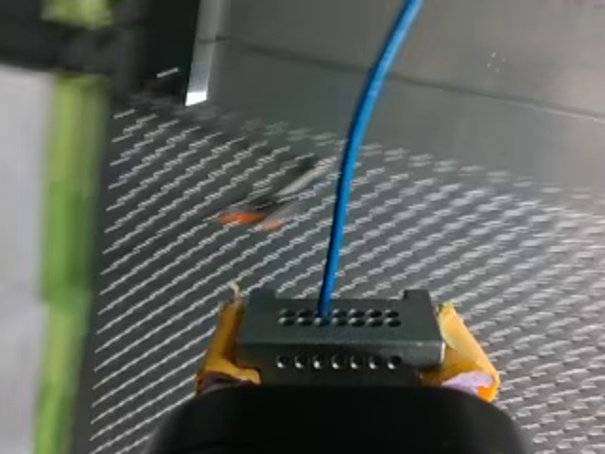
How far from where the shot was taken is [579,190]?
41.4 cm

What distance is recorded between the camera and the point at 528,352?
456 millimetres

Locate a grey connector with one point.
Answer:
(341, 331)

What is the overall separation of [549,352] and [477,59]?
0.783 feet

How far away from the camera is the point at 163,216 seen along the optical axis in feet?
1.67

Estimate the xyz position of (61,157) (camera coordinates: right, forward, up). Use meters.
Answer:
(-0.213, 0.520, 0.061)

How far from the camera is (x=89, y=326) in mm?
558

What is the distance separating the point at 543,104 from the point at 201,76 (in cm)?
26.4

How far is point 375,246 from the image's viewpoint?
46.6 centimetres

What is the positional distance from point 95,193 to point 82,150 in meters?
0.04

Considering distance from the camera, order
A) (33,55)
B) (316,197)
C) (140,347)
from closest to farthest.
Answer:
(316,197) < (33,55) < (140,347)

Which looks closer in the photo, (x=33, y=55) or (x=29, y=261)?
(x=33, y=55)

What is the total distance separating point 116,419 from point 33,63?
34.3cm

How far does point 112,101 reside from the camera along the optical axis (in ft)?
1.62

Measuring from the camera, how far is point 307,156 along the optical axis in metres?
0.46

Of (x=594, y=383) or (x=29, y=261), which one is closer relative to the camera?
(x=594, y=383)

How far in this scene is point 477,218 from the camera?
17.28 inches

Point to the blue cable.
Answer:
(350, 171)

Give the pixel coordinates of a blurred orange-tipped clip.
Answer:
(254,212)

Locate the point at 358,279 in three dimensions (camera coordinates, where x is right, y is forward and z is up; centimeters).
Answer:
(4.7, 47.7, -4.4)
